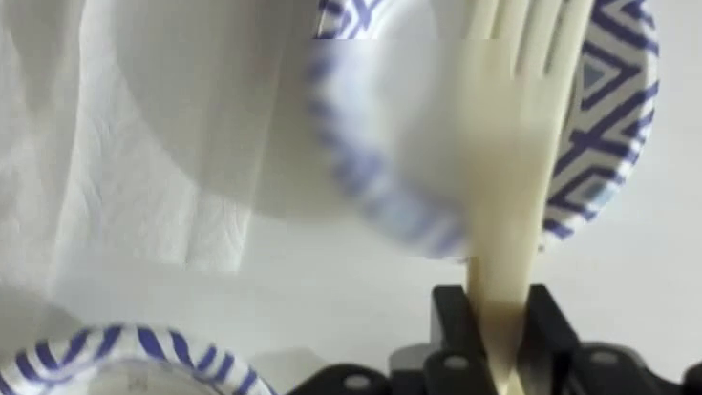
I'd like the distance from the camera to the point at <25, 11>. 28.0 cm
Depth to the point at <629, 30>, please. 29.7 cm
Of the point at <521, 351> and the point at <414, 139>, which lies nearer to the camera? The point at <521, 351>
Report the depth value at the point at <613, 93>. 30.8 cm
Find the distance between the point at <282, 41> and the point at <25, 11>. 9.9 cm
camera to the point at <4, 288> distance pls 29.0 cm
What distance is there between the point at <414, 139> and the point at <613, 93>? 8.8 cm
How far is the point at <282, 41> from where the picture was taken? 30.1 cm
